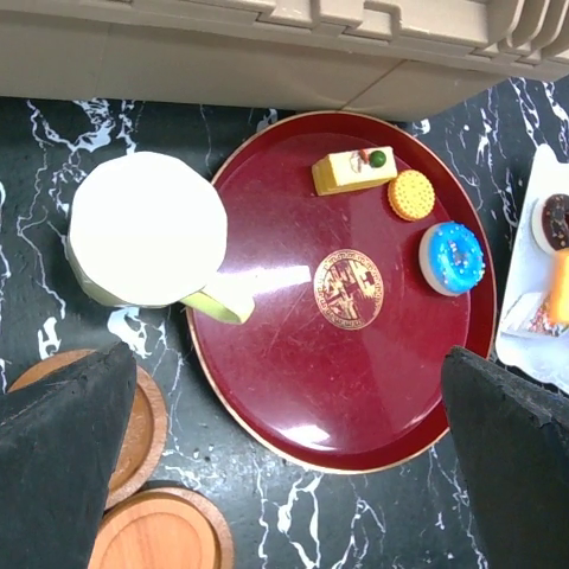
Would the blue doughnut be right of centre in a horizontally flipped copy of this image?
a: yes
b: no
b
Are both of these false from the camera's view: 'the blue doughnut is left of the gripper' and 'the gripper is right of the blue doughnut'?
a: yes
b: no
a
